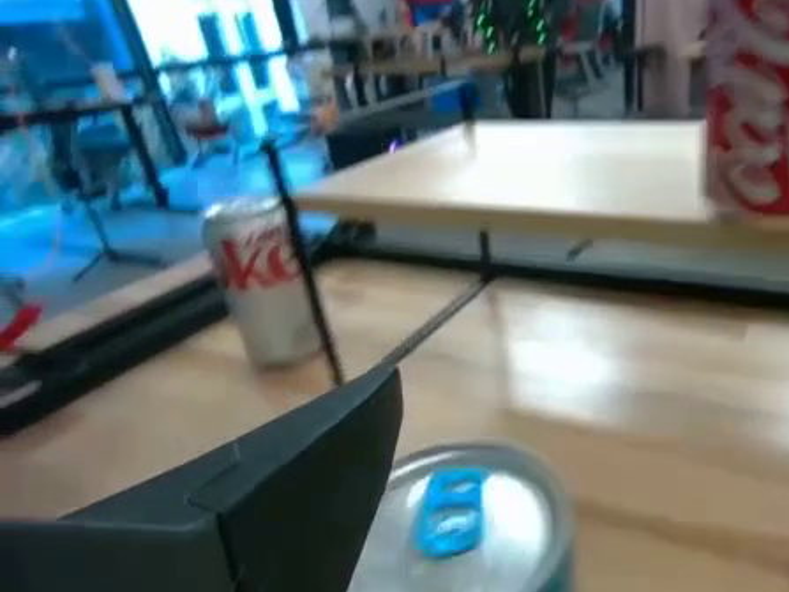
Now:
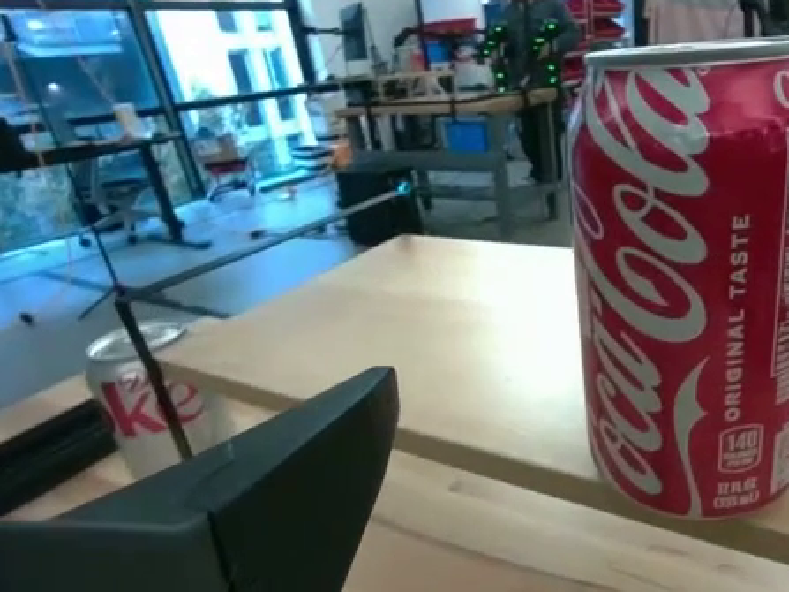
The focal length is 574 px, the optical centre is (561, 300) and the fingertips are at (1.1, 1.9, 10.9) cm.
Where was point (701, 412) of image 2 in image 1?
out of view
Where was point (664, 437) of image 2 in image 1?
[784, 147]
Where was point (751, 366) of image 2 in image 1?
out of view
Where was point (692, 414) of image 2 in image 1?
out of view
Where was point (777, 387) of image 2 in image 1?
out of view
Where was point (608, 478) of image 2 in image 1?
[723, 208]
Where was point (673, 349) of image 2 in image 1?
out of view
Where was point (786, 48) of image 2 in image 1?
out of view
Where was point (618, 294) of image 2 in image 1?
[755, 30]
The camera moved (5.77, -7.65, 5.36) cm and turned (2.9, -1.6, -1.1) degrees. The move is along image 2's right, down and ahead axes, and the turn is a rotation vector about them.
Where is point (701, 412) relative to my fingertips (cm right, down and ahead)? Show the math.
Same point in image 1: out of view, so can't triangulate
Depth by eye ≈ 14.1 cm
Right of the camera = (x - centre x) * depth / focal length = (701 - 561) * 14.1 / 574 = 3.4 cm
Down from the camera = (y - centre y) * depth / focal length = (412 - 300) * 14.1 / 574 = 2.8 cm
From the fingertips = (right, down, depth) - fingertips = (3.4, 2.8, 14.1) - (1.1, 1.9, 10.9) = (2.3, 0.9, 3.2) cm
Would the fingertips close on that exact spot? no
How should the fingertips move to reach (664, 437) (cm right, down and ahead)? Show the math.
Same point in image 1: (784, 147)
Lens distortion: small
With the camera's turn undone = (784, 147) rotated by (-2.9, 1.6, 1.1) degrees = (802, 181)
Parallax in y = 181 - 437 = -256 px
Pixels from centre = 181 - 300 = -119 px
Depth = (focal length * move down - pixels from centre * move ahead) / parallax = (574 * (-7.65) - (-119) * 5.36) / (-256) = (-4391.1 - (-637.84)) / (-256) = -3753.26 / (-256) = 14.7 cm
Right of the camera = (x - centre x) * depth / focal length = (664 - 561) * 14.7 / 574 = 2.6 cm
Down from the camera = (y - centre y) * depth / focal length = (437 - 300) * 14.7 / 574 = 3.5 cm
From the fingertips = (right, down, depth) - fingertips = (2.6, 3.5, 14.7) - (1.1, 1.9, 10.9) = (1.5, 1.6, 3.8) cm
Would the fingertips close on that exact spot? no
